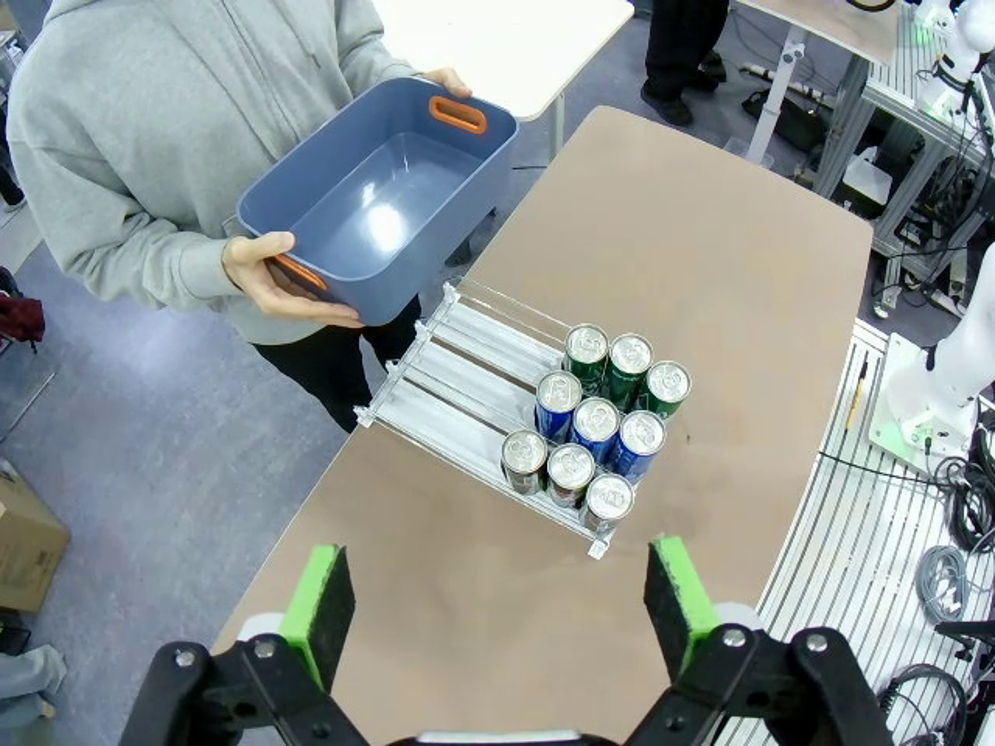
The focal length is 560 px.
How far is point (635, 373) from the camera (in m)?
0.623
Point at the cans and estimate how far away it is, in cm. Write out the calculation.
Location: (596, 425)
Edges: (575, 410), (614, 442)
Size in pixels = sqrt((614 - 575)^2 + (442 - 410)^2) = 50 px
Actual size ≈ 5.6 cm
Distance = focal length * actual size / size in pixels = 560 * 5.6 / 50 = 62.7 cm
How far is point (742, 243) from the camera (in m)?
0.863
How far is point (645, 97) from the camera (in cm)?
225.8
